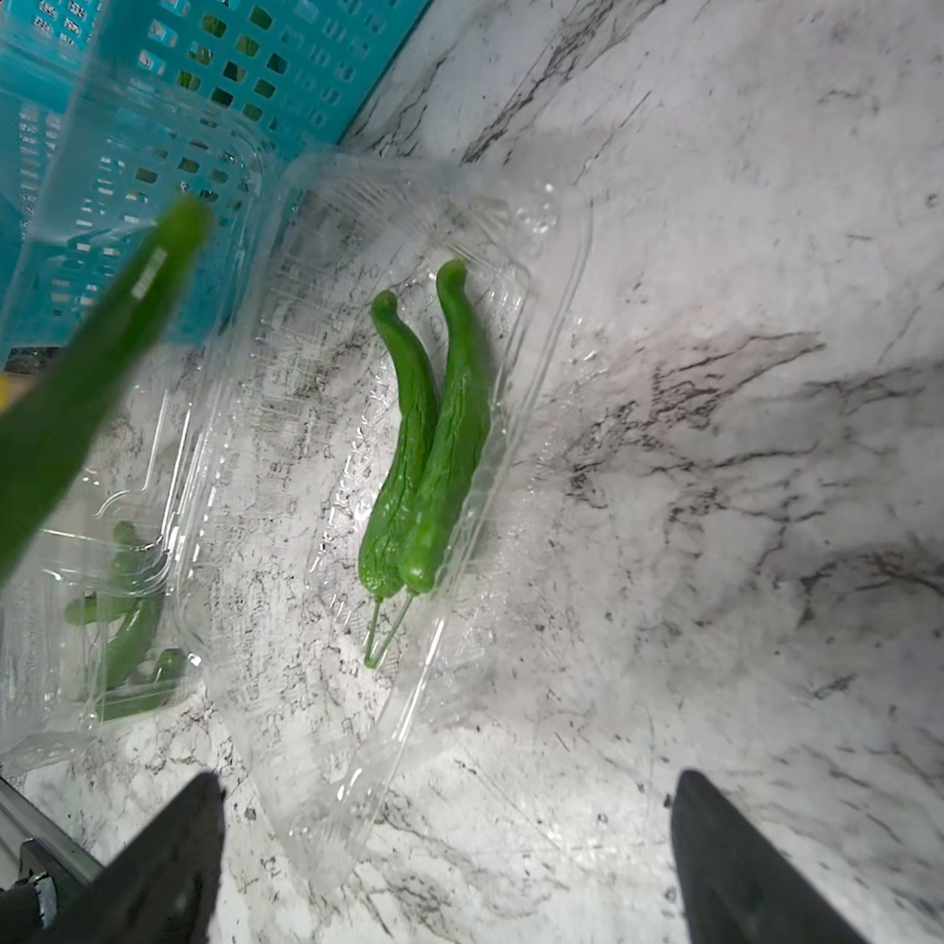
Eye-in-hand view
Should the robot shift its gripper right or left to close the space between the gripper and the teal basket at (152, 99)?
left

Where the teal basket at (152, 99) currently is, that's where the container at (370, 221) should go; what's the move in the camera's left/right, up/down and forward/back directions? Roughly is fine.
8 centimetres left / 2 centimetres up / 4 centimetres back

